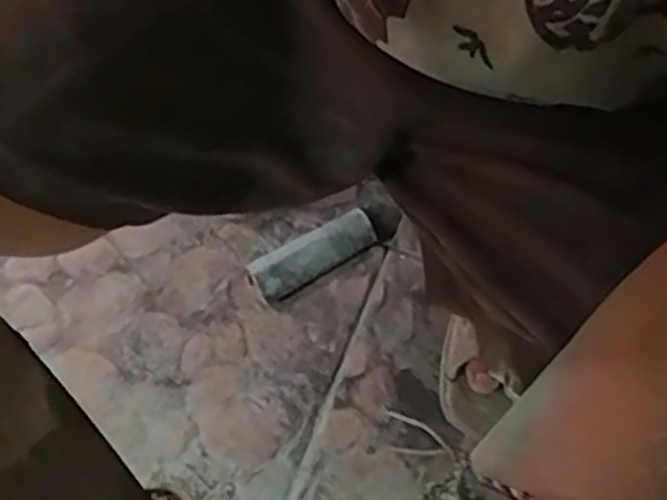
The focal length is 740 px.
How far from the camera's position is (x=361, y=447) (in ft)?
1.924

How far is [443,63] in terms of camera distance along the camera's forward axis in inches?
12.87

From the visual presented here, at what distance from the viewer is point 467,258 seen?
0.383 m

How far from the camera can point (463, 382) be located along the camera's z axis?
1.967 ft

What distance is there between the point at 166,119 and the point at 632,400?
0.282 m

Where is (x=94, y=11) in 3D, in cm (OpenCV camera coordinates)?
(-11.7, -11.7, 36.3)

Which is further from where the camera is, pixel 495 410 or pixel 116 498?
pixel 495 410

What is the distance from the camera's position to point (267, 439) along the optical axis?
1.933 ft

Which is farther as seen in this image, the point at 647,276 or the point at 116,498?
the point at 647,276

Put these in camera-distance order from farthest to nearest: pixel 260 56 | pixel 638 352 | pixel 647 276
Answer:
pixel 260 56
pixel 647 276
pixel 638 352

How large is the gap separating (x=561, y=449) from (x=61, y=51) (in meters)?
0.288

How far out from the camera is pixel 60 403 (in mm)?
199

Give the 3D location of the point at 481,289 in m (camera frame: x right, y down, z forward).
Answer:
(0.073, 0.020, 0.370)

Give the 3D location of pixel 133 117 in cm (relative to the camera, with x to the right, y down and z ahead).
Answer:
(-10.5, -6.9, 38.7)

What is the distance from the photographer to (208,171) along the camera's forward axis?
422 millimetres

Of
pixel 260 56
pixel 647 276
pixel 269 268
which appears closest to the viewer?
pixel 647 276

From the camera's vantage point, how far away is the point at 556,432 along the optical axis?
201mm

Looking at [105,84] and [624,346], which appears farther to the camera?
[105,84]

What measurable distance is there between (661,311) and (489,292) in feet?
0.449

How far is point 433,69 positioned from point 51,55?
0.592 ft

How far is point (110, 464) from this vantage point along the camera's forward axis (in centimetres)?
19.7

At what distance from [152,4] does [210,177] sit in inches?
3.89

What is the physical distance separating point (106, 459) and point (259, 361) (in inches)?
16.69
